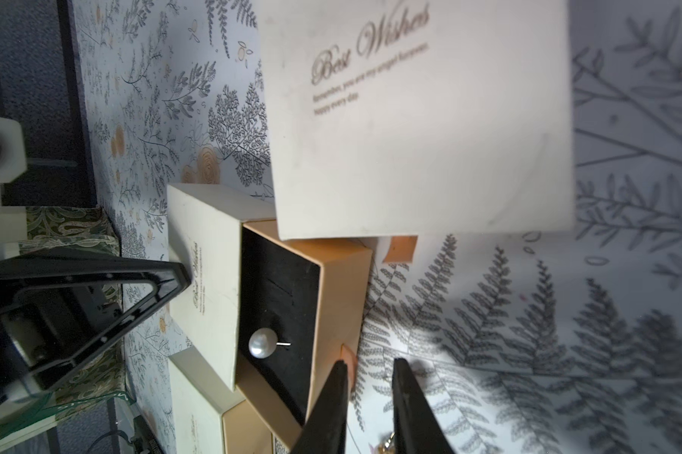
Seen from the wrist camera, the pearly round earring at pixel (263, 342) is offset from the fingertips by five centimetres left.
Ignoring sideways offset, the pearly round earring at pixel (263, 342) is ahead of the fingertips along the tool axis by three centimetres.
